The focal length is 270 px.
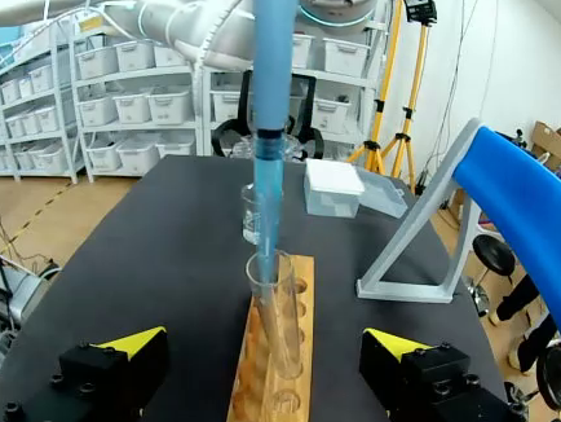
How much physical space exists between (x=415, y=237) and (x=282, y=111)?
1.680 feet

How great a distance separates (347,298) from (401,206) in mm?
264

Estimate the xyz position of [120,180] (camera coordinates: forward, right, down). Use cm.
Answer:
(212.2, -140.7, -29.9)

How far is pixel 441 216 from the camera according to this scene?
2130mm

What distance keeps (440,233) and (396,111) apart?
107.1cm

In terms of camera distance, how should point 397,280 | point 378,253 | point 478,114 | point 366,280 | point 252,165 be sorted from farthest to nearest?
point 478,114, point 252,165, point 378,253, point 397,280, point 366,280

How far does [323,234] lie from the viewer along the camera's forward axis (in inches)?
18.90

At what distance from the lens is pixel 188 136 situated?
206.8 cm

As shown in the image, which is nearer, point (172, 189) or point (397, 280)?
point (397, 280)

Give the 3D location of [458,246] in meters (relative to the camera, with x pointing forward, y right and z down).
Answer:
(0.318, 0.247, 0.043)

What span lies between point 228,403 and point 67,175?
2.751m

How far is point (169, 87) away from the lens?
1.893 m

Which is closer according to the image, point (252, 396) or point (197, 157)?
point (252, 396)

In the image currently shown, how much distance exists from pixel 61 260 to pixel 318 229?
5.387ft

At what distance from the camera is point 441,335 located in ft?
1.003

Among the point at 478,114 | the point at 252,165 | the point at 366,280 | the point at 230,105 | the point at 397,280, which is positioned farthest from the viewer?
the point at 478,114

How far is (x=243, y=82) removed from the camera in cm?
145.6

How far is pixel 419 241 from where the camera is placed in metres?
0.491

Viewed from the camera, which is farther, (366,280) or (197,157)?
(197,157)

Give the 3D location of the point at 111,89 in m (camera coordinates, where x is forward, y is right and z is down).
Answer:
(2.079, -1.589, -1.212)

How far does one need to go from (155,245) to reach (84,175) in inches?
98.83

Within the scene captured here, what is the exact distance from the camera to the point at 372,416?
21.6cm

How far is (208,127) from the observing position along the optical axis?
182.2 cm
